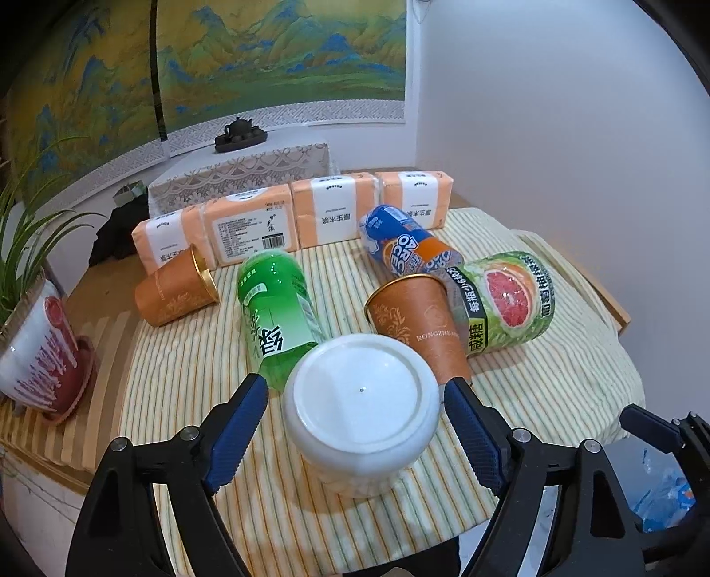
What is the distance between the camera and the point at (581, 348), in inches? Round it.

9 in

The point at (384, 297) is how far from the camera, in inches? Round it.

8 in

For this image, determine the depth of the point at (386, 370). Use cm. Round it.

12 cm

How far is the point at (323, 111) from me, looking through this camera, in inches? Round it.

53 in

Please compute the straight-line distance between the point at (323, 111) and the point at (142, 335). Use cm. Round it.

160 cm

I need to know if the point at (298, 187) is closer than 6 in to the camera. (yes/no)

No

